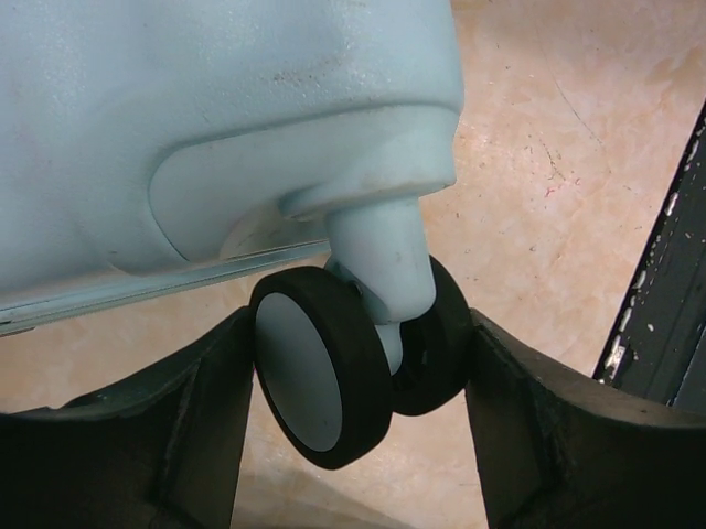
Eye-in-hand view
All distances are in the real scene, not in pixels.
The distance from the spot at [124, 250] to the spot at [213, 370] is 0.034 m.
In camera coordinates, the spot at [56, 57] has a depth of 0.082 m.
The actual distance between the spot at [575, 139] and the spot at [190, 333] is close to 0.327 m.
